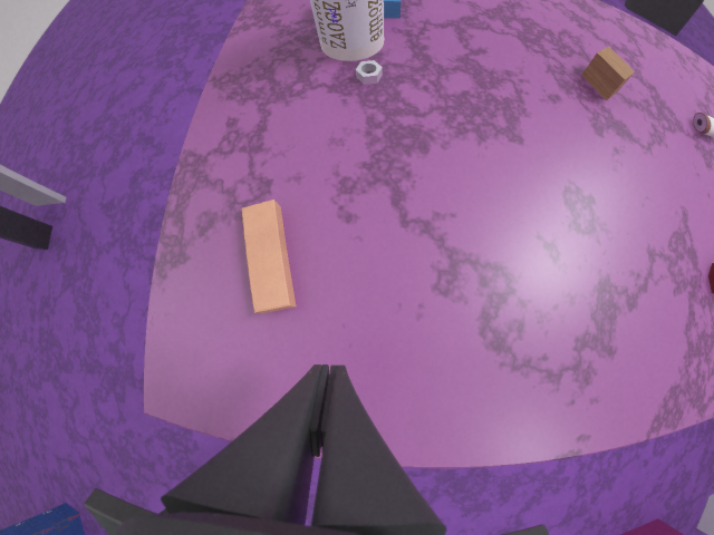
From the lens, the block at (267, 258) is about 7.8 inches away.
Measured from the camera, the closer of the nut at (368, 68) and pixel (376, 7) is pixel (376, 7).
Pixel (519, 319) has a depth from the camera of 7.7 inches.
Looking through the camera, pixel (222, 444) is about 35.8 inches away.
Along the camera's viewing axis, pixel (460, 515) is 31.7 inches out.
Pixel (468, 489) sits 32.4 inches from the camera.
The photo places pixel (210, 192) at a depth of 9.0 inches.
